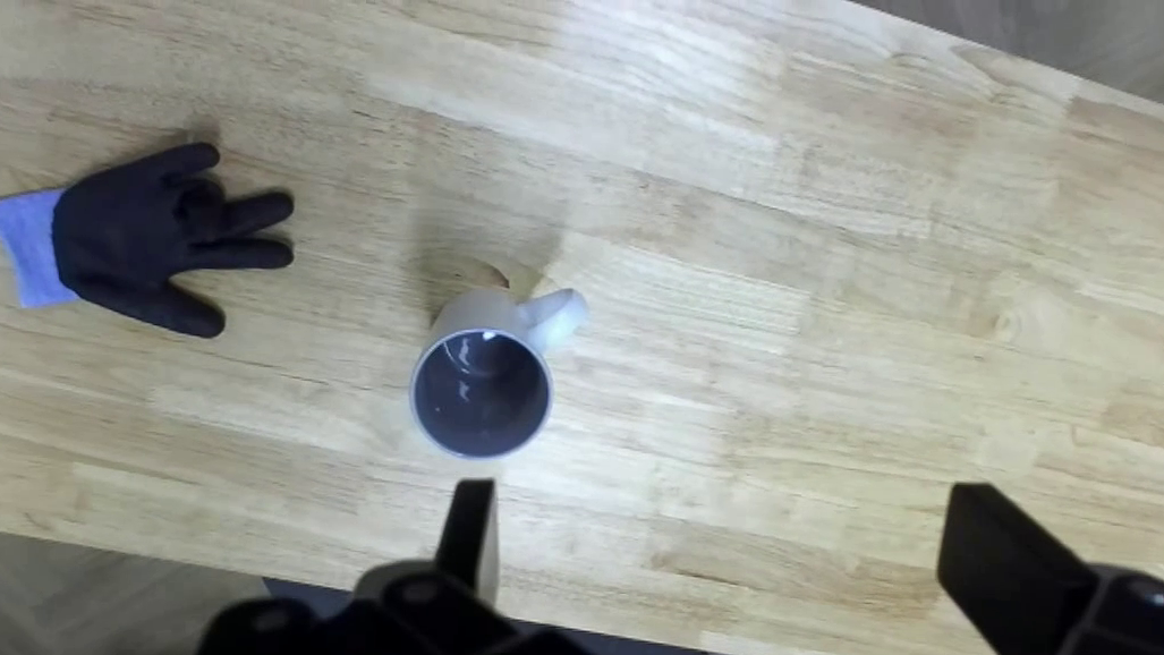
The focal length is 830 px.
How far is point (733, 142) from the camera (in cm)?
57.3
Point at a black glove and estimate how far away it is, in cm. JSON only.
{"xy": [149, 222], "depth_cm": 54.0}
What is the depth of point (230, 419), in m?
0.614
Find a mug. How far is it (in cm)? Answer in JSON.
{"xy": [481, 386], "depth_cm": 58.8}
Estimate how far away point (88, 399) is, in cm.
59.8
